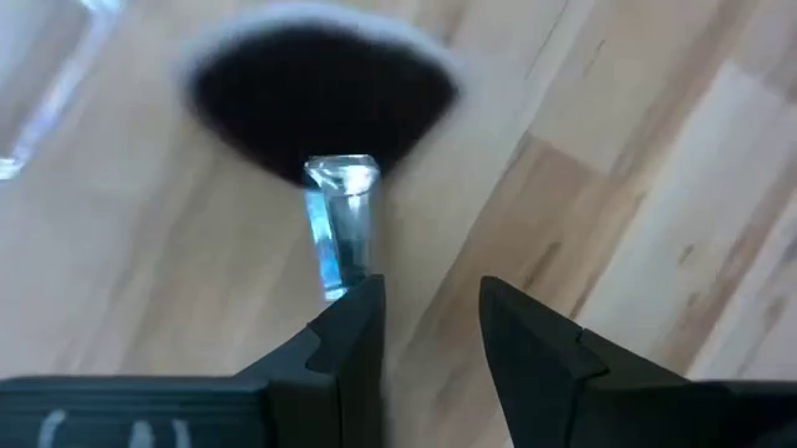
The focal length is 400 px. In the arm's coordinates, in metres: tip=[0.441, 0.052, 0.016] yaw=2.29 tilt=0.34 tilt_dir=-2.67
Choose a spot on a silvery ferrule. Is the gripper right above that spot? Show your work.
Silvery ferrule: pixel (339, 224)
Where the gripper would land: (434, 293)
Error right in the image ~ -0.027 m
Error up in the image ~ 0.019 m
Image right, in the arm's axes = (cos(yaw), sin(yaw)) = (cos(2.29), sin(2.29)) = (-0.659, 0.752)
Image up, in the arm's axes = (-sin(yaw), cos(yaw)) = (-0.752, -0.659)
Move = error right * image right + error up * image up = -0.027 * (-0.659, 0.752) + 0.019 * (-0.752, -0.659) = (0.004, -0.033) m
Target = tip + move = (0.441, 0.052) + (0.004, -0.033) = (0.445, 0.019) m
Distance to move = sqrt(0.004**2 + (-0.033)**2) = 0.033 m
Lined up (within 0.02 m)? 0.033 >= 0.02, so no
